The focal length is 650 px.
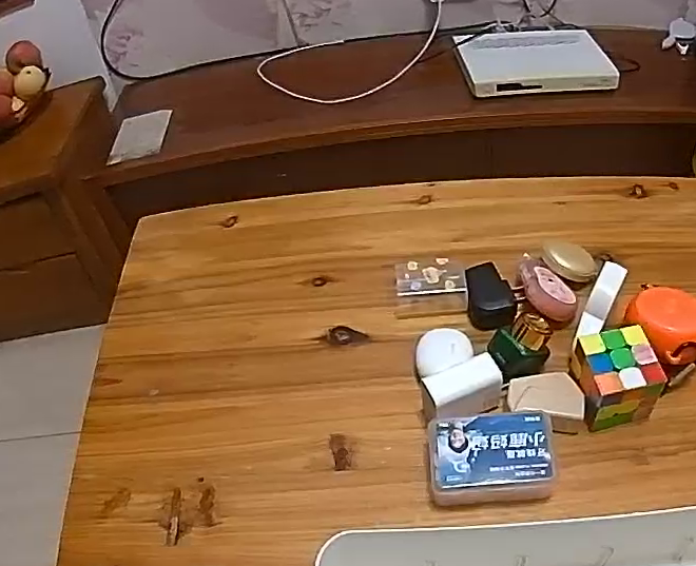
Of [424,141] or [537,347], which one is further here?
[424,141]

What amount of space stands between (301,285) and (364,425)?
0.534ft

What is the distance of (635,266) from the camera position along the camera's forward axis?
0.566 m

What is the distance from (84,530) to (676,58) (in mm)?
1542

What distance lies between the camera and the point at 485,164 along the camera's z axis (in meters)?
1.351

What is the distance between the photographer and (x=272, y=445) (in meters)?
0.488

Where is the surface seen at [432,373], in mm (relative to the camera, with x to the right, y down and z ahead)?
(65, 69, 491)

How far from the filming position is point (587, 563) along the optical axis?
0.381 metres

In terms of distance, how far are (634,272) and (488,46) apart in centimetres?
94.8

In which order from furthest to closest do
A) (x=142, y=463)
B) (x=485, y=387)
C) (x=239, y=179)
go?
(x=239, y=179), (x=142, y=463), (x=485, y=387)

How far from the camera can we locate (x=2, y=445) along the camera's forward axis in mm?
1315

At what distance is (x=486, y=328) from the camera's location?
535mm

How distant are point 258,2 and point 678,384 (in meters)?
1.322

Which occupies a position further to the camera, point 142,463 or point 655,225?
point 655,225

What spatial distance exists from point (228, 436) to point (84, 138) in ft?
3.390

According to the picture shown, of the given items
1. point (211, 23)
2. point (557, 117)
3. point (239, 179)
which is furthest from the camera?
point (211, 23)

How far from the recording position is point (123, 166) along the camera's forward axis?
1316 millimetres

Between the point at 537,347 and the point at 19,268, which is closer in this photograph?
the point at 537,347

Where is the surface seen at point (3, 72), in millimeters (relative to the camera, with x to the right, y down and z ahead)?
(-769, -498, 1258)

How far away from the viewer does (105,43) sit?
1.488m

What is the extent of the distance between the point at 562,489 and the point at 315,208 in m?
0.376

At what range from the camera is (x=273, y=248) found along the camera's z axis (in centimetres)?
63.7

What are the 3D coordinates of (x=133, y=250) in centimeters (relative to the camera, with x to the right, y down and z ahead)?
(-22.8, -4.0, 66.7)
